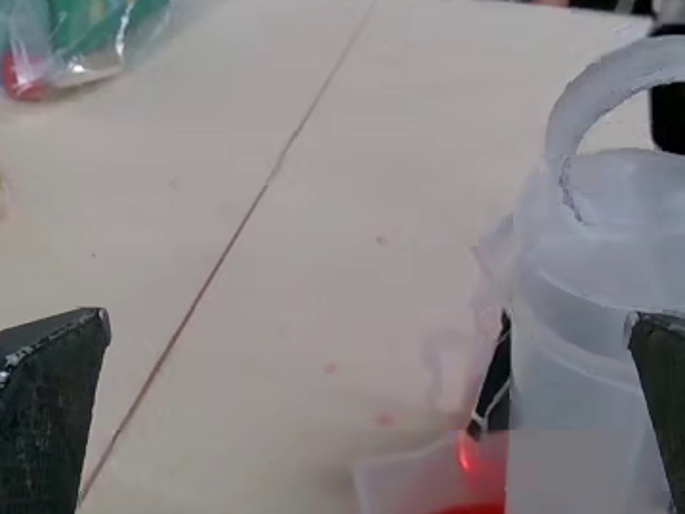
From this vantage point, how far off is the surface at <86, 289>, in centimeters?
Around 38.2 cm

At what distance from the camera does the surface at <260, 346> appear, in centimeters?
Around 36.0 cm

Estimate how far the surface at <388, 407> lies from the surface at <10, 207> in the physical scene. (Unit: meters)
Around 0.251 m

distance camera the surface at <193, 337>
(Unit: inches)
Around 14.2 in

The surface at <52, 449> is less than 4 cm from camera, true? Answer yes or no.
No

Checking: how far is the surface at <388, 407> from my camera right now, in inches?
Around 13.2 in

